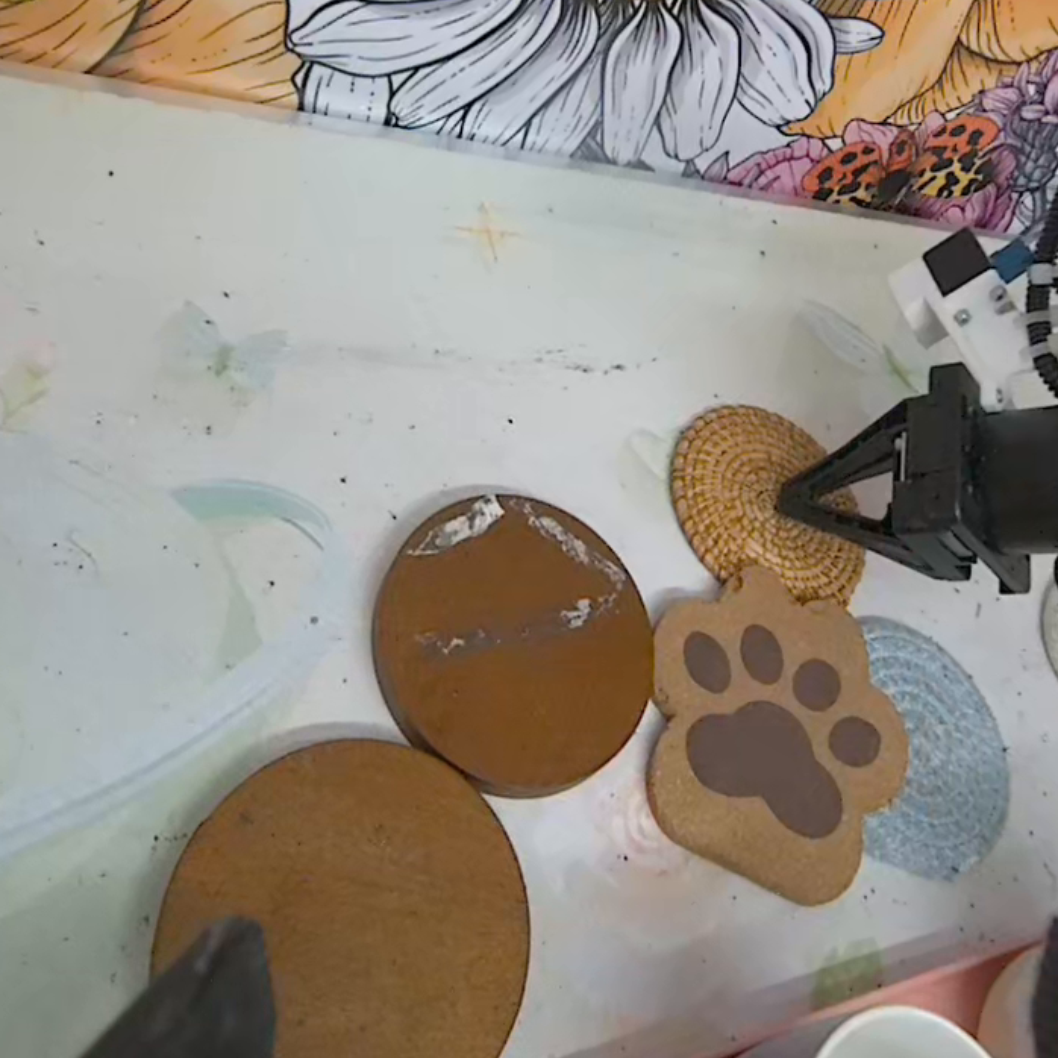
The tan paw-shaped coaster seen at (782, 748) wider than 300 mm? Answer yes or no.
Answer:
no
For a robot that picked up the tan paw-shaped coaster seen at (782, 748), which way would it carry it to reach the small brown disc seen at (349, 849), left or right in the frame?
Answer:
left
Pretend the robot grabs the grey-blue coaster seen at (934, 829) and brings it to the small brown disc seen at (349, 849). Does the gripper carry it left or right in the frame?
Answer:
left
